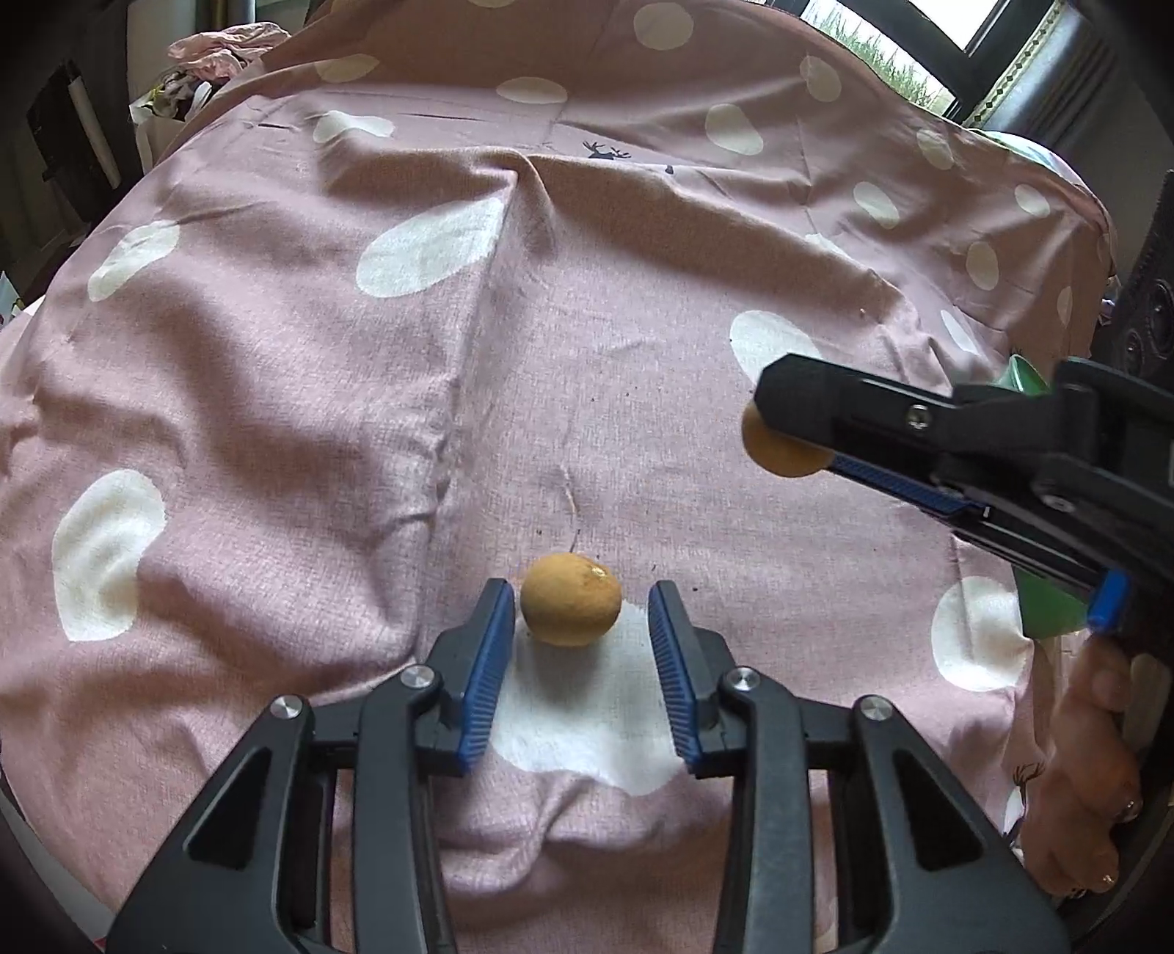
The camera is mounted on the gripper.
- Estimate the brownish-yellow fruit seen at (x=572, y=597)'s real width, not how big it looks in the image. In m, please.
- Roughly 0.026 m
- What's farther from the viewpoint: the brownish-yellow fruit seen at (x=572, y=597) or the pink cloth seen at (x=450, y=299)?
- The pink cloth
